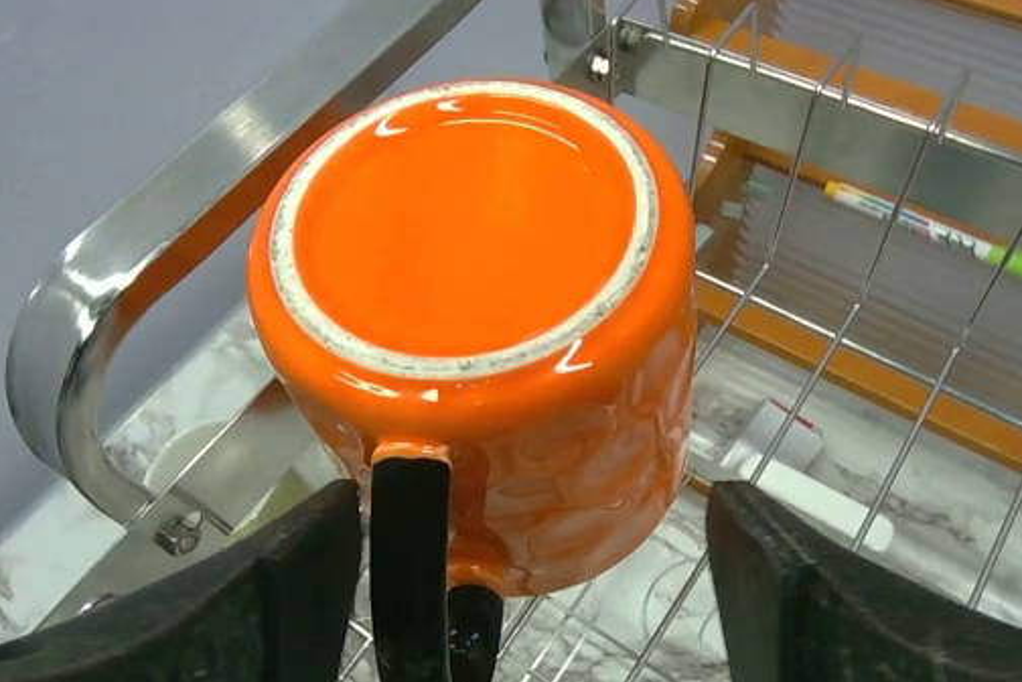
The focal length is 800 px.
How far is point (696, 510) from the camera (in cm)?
55.4
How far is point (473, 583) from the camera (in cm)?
16.7
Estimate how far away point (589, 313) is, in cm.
13.0
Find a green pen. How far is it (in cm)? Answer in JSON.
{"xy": [933, 238], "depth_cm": 45.9}
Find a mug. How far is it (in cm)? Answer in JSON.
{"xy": [477, 291], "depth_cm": 13.5}
